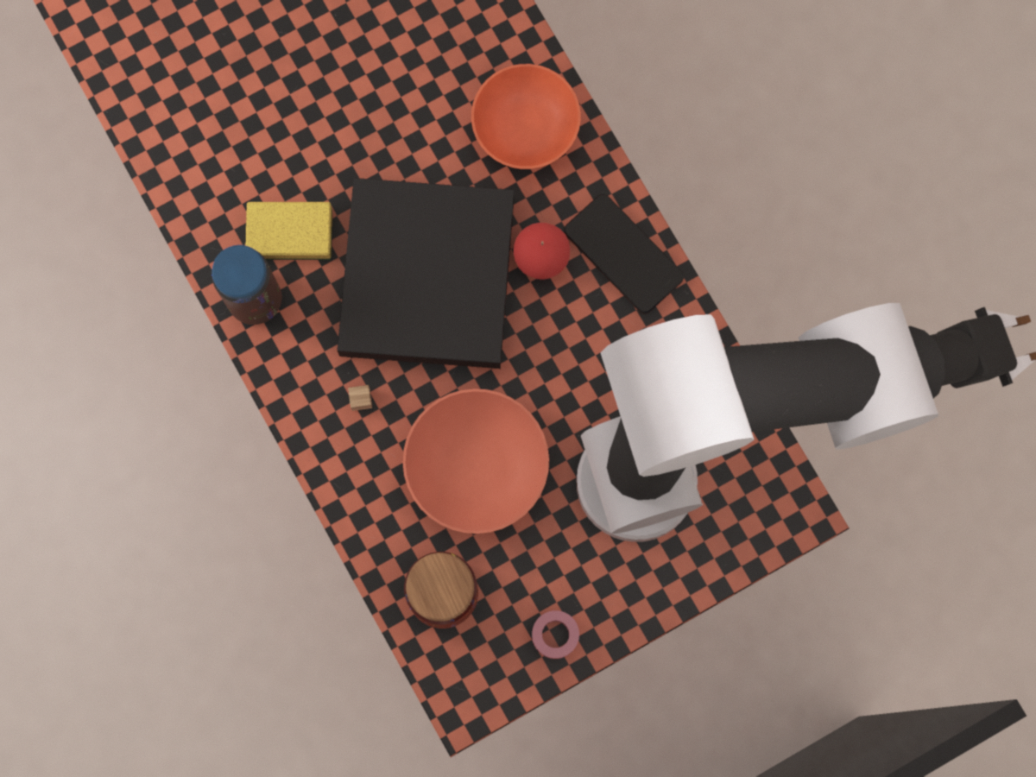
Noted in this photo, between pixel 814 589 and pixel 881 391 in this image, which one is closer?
pixel 881 391

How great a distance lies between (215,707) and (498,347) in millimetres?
972

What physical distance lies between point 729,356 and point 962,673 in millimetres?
1419

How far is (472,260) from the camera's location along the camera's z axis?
2.394m

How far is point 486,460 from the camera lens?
2384 millimetres

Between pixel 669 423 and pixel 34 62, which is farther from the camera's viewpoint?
pixel 34 62

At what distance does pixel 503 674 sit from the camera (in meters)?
2.343

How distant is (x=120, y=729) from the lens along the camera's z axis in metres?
3.053

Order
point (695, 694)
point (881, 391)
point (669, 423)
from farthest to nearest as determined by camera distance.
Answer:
1. point (695, 694)
2. point (881, 391)
3. point (669, 423)

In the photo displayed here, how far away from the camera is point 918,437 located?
10.288 ft

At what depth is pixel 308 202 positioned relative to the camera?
7.932 ft

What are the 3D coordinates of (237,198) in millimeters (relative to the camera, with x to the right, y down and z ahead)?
(-341, -230, 2445)

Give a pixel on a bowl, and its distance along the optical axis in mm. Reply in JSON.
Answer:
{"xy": [476, 461], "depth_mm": 2384}

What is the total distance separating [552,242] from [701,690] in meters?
0.968

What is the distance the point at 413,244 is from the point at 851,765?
2.655 feet

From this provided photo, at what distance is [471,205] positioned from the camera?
2.406 meters

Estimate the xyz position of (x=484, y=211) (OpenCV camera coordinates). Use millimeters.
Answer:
(-40, -212, 2405)

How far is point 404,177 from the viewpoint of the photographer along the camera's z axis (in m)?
2.450
